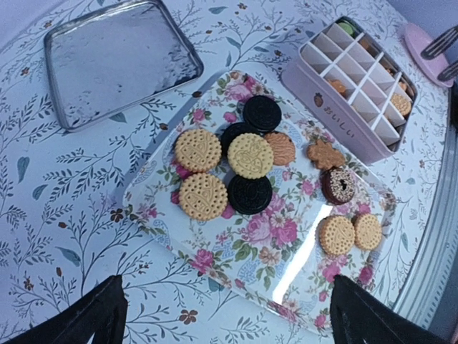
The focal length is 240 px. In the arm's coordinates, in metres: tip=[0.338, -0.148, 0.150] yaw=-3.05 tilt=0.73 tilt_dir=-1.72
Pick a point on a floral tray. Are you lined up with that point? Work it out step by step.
Floral tray: at (287, 276)
Going straight down, the gripper lands at: (198, 258)
Error right in the image ~ 0.096 m
Error up in the image ~ -0.024 m
Image right, in the arm's axes = (cos(yaw), sin(yaw)) = (cos(-3.05), sin(-3.05)) = (-0.996, -0.091)
Image up, in the arm's axes = (-sin(yaw), cos(yaw)) = (0.091, -0.996)
Move = error right * image right + error up * image up = 0.096 * (-0.996, -0.091) + (-0.024) * (0.091, -0.996) = (-0.098, 0.015) m
New position = tip + move = (0.338, -0.148) + (-0.098, 0.015) = (0.240, -0.133) m
Length of the move = sqrt((-0.098)**2 + 0.015**2) = 0.099 m
Lined up (within 0.02 m)? 0.099 >= 0.02, so no
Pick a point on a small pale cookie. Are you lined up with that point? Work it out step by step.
Small pale cookie: at (202, 195)
Going straight down, the gripper lands at: (198, 258)
Error right in the image ~ 0.003 m
Error up in the image ~ 0.062 m
Image right, in the arm's axes = (cos(yaw), sin(yaw)) = (cos(-3.05), sin(-3.05)) = (-0.996, -0.091)
Image up, in the arm's axes = (-sin(yaw), cos(yaw)) = (0.091, -0.996)
Move = error right * image right + error up * image up = 0.003 * (-0.996, -0.091) + 0.062 * (0.091, -0.996) = (0.003, -0.062) m
New position = tip + move = (0.338, -0.148) + (0.003, -0.062) = (0.341, -0.210) m
Length of the move = sqrt(0.003**2 + (-0.062)**2) = 0.062 m
Lined up (within 0.02 m)? 0.062 >= 0.02, so no
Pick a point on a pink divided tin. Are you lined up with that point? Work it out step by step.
Pink divided tin: at (342, 56)
Going straight down, the gripper lands at: (198, 258)
Error right in the image ~ 0.181 m
Error up in the image ~ 0.247 m
Image right, in the arm's axes = (cos(yaw), sin(yaw)) = (cos(-3.05), sin(-3.05)) = (-0.996, -0.091)
Image up, in the arm's axes = (-sin(yaw), cos(yaw)) = (0.091, -0.996)
Move = error right * image right + error up * image up = 0.181 * (-0.996, -0.091) + 0.247 * (0.091, -0.996) = (-0.158, -0.262) m
New position = tip + move = (0.338, -0.148) + (-0.158, -0.262) = (0.180, -0.410) m
Length of the move = sqrt((-0.158)**2 + (-0.262)**2) = 0.306 m
Lined up (within 0.02 m)? 0.306 >= 0.02, so no
